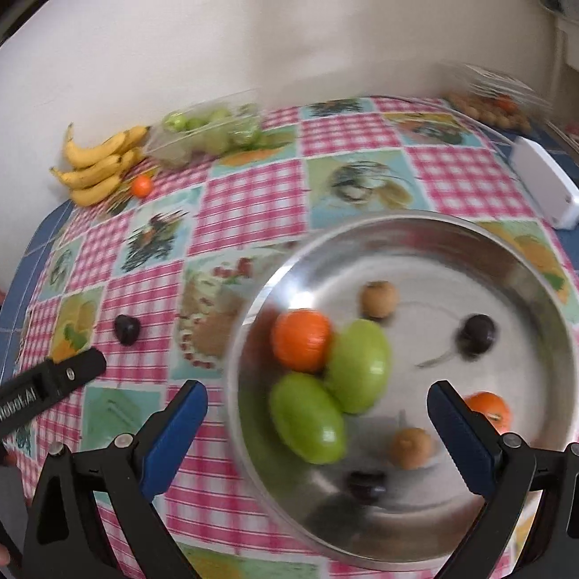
Judged by actual dimensions rather than image size, the smaller of the brown longan and the orange mandarin is the brown longan.
For the bowl at (406, 232) versus the brown longan in the camera frame, the vertical direction is up.
toward the brown longan, the camera-relative depth direction for the bowl at (406, 232): closer
The plum, compared to the orange mandarin, appears on the left side in the image.
In terms of distance from the viewer, the bowl at (406, 232) is, compared with the dark fruit at (366, 483), farther.
The orange mandarin is the target; the vertical direction the bowl at (406, 232) needs to travel in the image is down.
If the brown longan were picked up and set down at the orange mandarin, it would have traveled across the image to the left.
